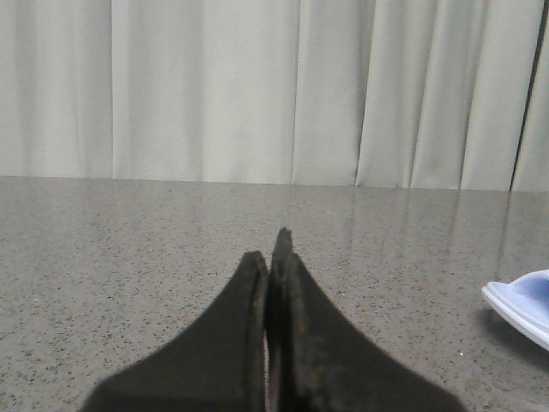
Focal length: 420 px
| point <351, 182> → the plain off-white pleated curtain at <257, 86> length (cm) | 24 |
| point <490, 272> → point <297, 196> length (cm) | 33 |
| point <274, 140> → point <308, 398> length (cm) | 70 |
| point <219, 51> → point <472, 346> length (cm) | 58 |
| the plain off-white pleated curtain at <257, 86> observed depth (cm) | 72 |
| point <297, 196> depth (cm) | 70 |
